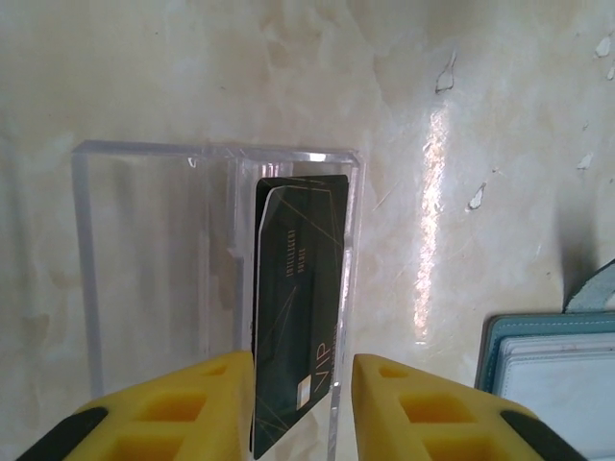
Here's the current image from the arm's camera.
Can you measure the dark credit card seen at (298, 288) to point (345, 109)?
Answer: About 7.2 cm
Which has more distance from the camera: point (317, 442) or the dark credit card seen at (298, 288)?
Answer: Point (317, 442)
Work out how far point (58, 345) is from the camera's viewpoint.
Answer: About 14.6 cm
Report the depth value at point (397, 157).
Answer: About 15.3 cm
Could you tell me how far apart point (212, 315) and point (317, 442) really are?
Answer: About 8.1 cm
